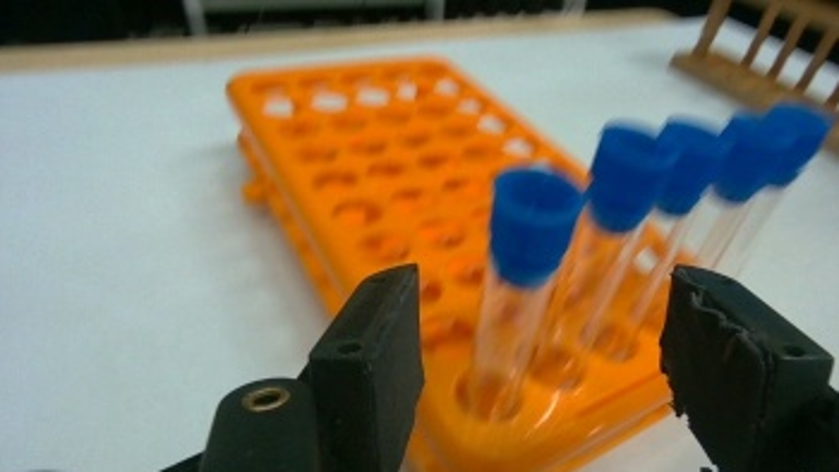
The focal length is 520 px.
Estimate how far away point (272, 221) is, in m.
0.26
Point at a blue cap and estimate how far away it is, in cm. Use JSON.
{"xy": [535, 200], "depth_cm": 9.4}
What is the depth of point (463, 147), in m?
0.24
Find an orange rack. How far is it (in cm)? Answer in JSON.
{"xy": [377, 140], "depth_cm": 23.3}
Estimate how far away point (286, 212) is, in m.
0.22
